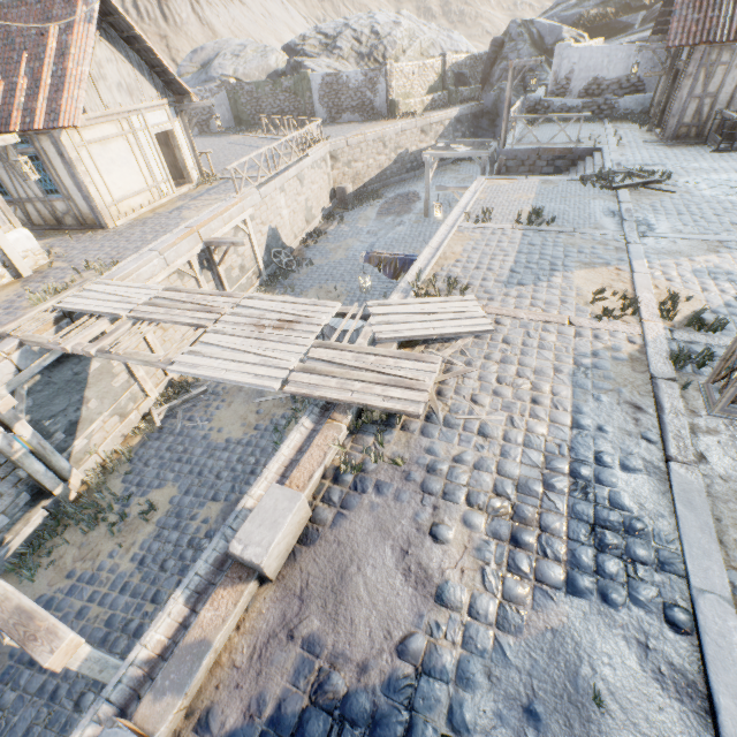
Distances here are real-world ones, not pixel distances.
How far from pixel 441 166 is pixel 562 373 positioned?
27476 mm

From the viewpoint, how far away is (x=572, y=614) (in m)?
3.13

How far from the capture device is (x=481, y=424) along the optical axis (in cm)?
476

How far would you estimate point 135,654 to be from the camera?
3131 millimetres

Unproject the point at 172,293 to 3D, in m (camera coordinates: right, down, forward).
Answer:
(-4.22, -1.62, 7.92)

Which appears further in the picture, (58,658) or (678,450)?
(678,450)

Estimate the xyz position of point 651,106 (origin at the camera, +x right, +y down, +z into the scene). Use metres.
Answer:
(13.58, -12.59, 17.70)

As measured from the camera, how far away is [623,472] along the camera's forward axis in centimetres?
407

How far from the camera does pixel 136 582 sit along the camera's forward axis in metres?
6.86

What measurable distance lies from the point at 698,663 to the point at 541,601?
3.63 feet

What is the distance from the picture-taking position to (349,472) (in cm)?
439

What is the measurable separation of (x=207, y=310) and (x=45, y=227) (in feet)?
36.5

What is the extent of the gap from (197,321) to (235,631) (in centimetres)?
517

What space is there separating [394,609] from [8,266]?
506 inches

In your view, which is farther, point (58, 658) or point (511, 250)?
point (511, 250)

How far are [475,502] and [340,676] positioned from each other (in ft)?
6.52

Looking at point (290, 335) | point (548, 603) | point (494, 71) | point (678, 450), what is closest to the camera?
point (548, 603)

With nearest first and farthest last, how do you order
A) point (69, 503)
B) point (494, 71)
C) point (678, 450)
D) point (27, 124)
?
1. point (678, 450)
2. point (69, 503)
3. point (27, 124)
4. point (494, 71)

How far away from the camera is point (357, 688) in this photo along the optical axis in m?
2.89

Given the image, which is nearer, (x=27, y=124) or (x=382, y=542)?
(x=382, y=542)

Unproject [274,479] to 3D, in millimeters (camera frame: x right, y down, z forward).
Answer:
(-1119, 1325, 4395)

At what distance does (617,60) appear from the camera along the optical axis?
18078 millimetres

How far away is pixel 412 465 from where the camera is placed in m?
4.38
